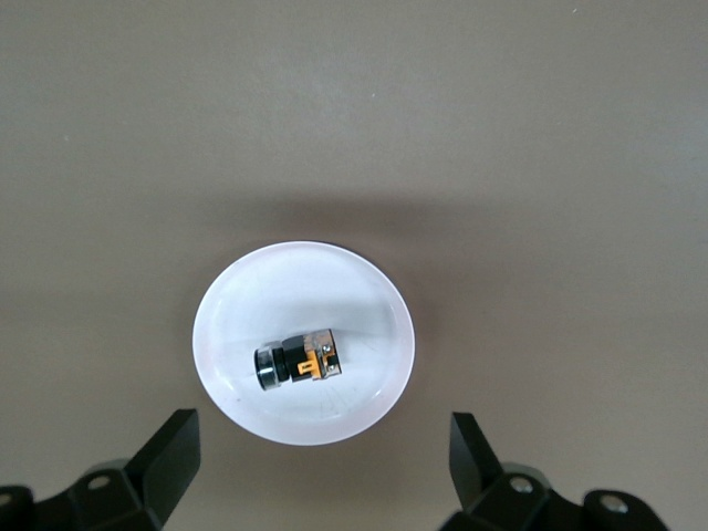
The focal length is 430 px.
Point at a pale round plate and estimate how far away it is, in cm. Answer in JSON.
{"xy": [291, 288], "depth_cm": 36.1}
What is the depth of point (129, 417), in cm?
39.1
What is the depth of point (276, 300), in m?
0.363
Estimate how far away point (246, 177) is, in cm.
34.0
